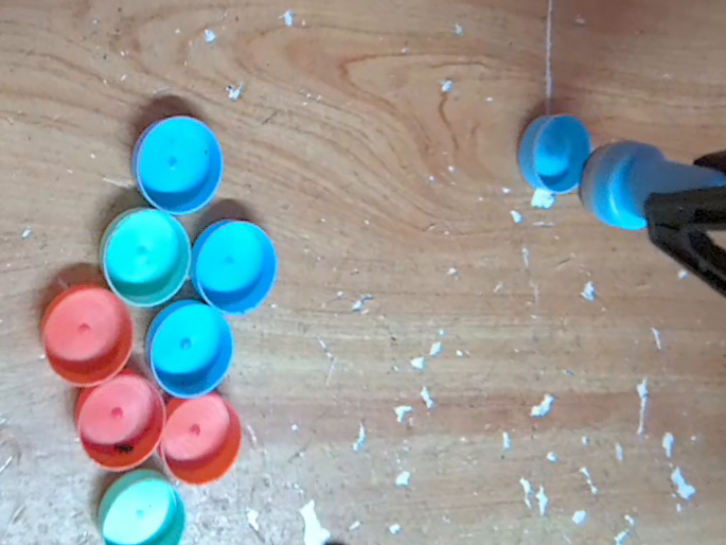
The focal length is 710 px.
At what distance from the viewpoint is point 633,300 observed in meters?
0.33

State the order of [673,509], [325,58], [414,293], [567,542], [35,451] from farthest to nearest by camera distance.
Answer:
[673,509], [567,542], [414,293], [325,58], [35,451]

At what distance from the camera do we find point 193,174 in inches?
8.12

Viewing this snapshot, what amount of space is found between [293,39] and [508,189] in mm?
100

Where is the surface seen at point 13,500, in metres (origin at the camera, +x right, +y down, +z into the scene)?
(-0.099, 0.063, 0.195)

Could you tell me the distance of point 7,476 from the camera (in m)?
0.19

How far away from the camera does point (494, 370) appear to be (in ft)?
0.96

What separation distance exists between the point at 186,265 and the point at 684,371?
0.23 meters

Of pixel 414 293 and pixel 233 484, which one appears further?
pixel 414 293

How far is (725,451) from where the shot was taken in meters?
0.38

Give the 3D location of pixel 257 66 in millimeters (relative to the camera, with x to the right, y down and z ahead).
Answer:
(-32, -59, 215)

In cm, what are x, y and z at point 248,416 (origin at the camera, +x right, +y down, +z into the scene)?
(-3.8, 4.3, 23.6)

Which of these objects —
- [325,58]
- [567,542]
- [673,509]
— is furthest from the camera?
[673,509]

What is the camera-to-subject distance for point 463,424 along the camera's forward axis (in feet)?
0.95

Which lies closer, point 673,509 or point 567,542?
point 567,542

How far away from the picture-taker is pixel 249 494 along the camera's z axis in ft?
0.79

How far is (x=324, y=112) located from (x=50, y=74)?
8.9cm

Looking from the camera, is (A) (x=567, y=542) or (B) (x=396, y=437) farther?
(A) (x=567, y=542)

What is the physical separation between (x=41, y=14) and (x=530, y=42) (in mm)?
174

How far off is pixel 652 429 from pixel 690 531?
5.3 cm

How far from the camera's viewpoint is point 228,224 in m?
0.21

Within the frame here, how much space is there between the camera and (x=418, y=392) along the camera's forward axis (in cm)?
27.4

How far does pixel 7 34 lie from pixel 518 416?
22.5 cm
